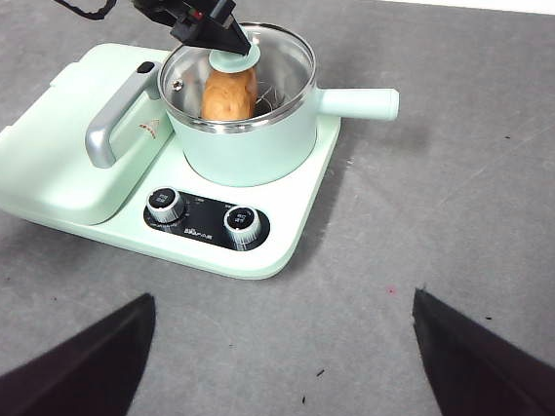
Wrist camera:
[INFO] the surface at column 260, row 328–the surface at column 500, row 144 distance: 36.3 cm
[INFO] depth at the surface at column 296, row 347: 41.3 cm
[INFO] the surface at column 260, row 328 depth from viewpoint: 42.7 cm
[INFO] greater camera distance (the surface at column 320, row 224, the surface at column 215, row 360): The surface at column 320, row 224
